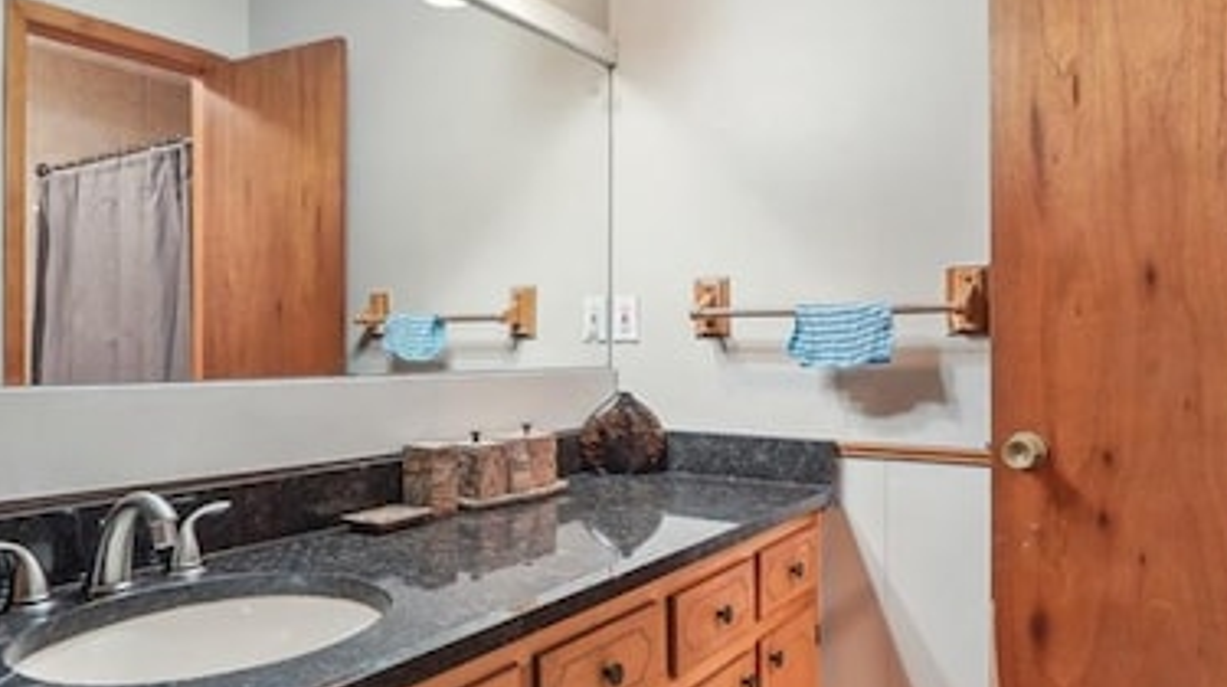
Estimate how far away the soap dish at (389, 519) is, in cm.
149.0
